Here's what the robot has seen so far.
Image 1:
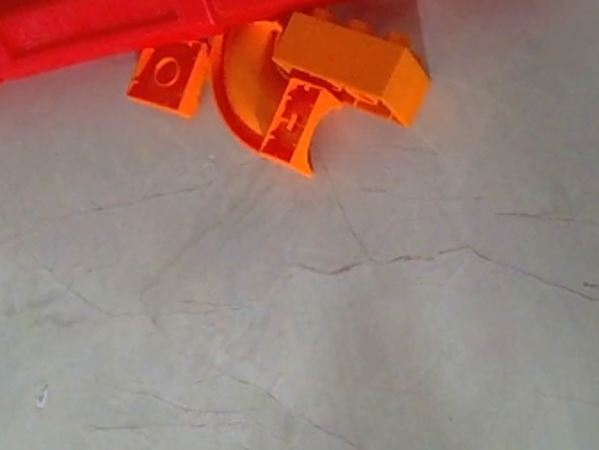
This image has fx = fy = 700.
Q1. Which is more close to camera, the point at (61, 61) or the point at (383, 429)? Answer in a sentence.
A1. Of the point at (61, 61) and the point at (383, 429), the lower depth value goes to the point at (383, 429).

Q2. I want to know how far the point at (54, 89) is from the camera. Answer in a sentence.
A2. The distance from the camera to the point at (54, 89) is 35.0 cm.

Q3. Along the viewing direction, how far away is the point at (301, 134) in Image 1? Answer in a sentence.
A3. The estimated depth of the point at (301, 134) in Image 1 from the camera is 26.2 cm.

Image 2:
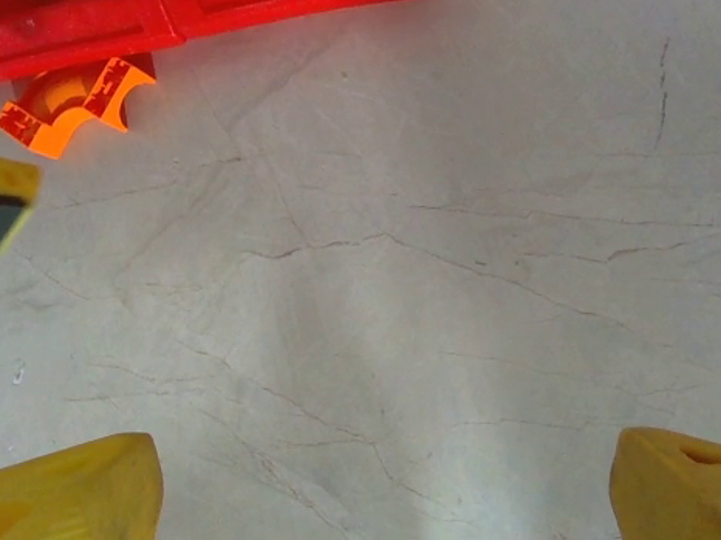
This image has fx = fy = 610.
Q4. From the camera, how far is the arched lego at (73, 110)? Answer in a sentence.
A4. The distance between the camera and the arched lego at (73, 110) comes out to 30.8 cm.

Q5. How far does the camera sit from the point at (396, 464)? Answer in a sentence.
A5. The photo places the point at (396, 464) at a depth of 24.7 cm.

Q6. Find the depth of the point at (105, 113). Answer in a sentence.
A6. The range from the camera to the point at (105, 113) is 29.5 cm.

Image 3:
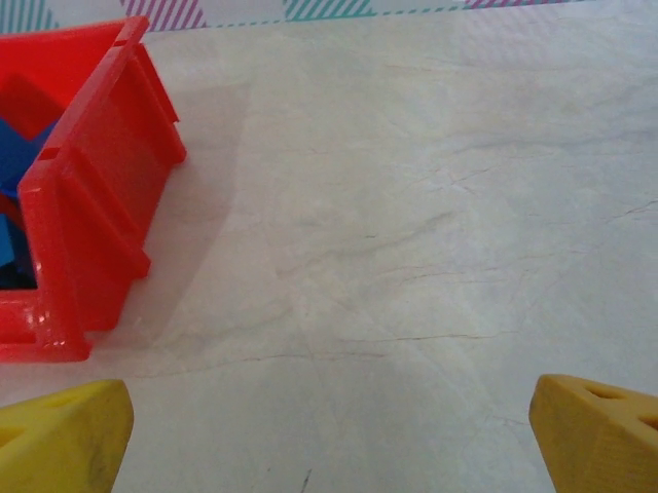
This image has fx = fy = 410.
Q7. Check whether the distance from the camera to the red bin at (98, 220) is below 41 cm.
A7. Yes

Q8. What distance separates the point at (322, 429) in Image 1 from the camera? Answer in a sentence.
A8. The range from the camera to the point at (322, 429) in Image 1 is 25.6 cm.

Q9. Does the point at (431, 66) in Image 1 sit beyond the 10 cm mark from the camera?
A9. Yes

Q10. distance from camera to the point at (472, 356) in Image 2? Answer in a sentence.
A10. From where the picture was taken, the point at (472, 356) in Image 2 is about 24.2 cm away.

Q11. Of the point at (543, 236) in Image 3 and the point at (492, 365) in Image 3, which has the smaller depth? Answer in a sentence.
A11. Of the point at (543, 236) in Image 3 and the point at (492, 365) in Image 3, the camera is closer to the point at (492, 365) in Image 3.

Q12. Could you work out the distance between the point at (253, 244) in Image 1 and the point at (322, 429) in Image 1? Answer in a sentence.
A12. The distance of the point at (253, 244) in Image 1 from the point at (322, 429) in Image 1 is about 7.8 cm.

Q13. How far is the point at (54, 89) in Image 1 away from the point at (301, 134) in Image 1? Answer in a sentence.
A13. Taking depth into account, the point at (54, 89) in Image 1 and the point at (301, 134) in Image 1 are 15.4 cm apart.

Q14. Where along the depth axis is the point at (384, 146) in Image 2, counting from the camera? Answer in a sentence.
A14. Looking through the camera, the point at (384, 146) in Image 2 is about 26.5 cm away.

